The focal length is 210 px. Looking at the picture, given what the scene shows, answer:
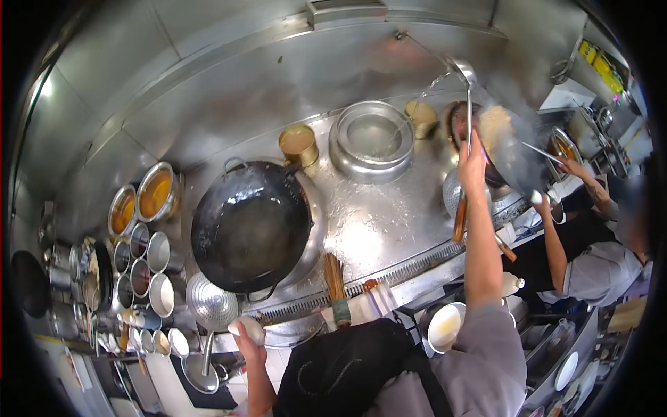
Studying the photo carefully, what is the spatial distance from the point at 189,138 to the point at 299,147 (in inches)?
22.75

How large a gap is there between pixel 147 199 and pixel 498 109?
1705 millimetres

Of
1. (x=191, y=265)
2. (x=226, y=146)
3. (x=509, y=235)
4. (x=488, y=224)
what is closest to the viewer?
(x=488, y=224)

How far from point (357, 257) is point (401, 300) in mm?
234

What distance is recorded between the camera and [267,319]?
0.72 m

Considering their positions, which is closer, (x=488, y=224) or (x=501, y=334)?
(x=501, y=334)

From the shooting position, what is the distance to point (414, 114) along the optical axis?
34.15 inches

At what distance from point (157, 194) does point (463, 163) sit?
4.101ft

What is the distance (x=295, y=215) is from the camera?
71.1 cm

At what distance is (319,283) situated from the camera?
29.91 inches

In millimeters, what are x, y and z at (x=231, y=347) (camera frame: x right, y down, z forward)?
(-385, 532, 614)

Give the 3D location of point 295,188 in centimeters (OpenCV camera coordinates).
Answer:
(-12.9, -6.3, 71.9)

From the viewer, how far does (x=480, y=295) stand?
0.30 metres

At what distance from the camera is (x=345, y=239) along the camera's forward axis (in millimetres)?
814

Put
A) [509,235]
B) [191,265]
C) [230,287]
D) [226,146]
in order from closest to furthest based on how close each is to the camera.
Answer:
[230,287]
[509,235]
[191,265]
[226,146]

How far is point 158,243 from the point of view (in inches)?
26.10

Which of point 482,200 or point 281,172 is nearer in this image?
point 482,200

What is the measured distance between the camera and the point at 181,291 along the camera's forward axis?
677 mm

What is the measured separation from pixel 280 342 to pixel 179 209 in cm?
74.9

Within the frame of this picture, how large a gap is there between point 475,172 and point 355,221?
1.684 feet

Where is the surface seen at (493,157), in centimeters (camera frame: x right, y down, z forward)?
(67.0, -20.6, 69.3)

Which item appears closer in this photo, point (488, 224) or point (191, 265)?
point (488, 224)

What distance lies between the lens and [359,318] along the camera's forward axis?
2.098 feet
